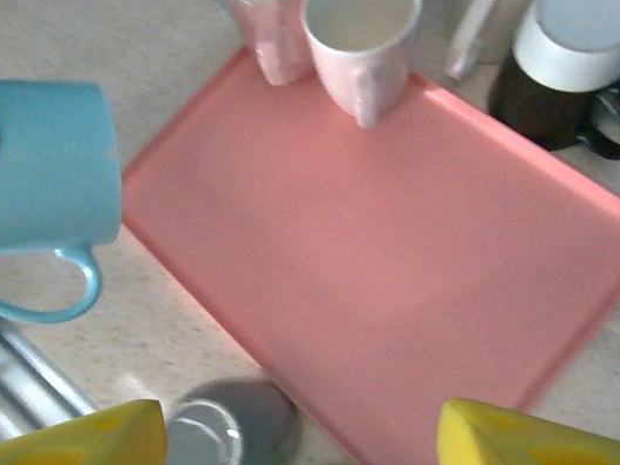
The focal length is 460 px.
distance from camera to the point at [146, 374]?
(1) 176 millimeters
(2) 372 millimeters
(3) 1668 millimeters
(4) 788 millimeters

(2) 372 millimeters

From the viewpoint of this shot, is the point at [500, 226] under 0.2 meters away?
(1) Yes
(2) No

(2) No

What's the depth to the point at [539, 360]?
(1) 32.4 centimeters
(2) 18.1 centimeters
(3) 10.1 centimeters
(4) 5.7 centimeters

(1) 32.4 centimeters

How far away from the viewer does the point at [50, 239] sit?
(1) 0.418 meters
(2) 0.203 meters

(2) 0.203 meters

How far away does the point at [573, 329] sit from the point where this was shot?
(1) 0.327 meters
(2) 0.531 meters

(1) 0.327 meters

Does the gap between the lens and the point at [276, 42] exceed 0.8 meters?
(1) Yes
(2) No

(2) No

